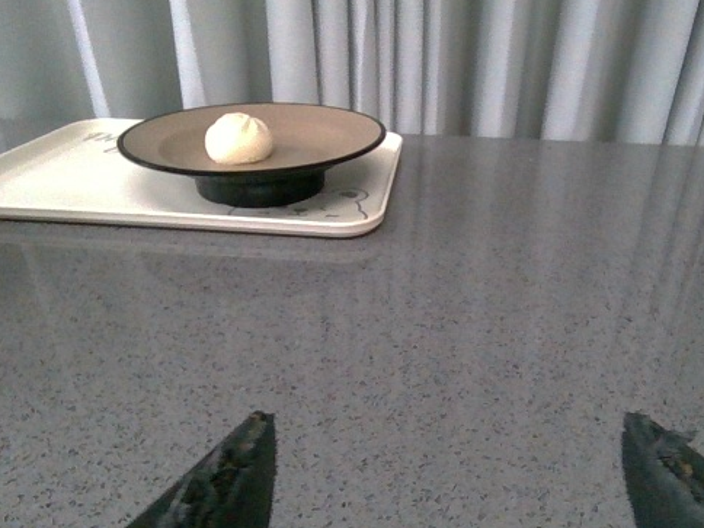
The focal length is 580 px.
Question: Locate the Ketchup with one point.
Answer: not in this picture

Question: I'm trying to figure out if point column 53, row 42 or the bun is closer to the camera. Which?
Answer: the bun

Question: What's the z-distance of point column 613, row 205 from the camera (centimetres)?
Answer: 50.6 centimetres

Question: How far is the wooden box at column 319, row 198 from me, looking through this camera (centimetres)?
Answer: not in the image

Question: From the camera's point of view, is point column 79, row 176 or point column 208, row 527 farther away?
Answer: point column 79, row 176

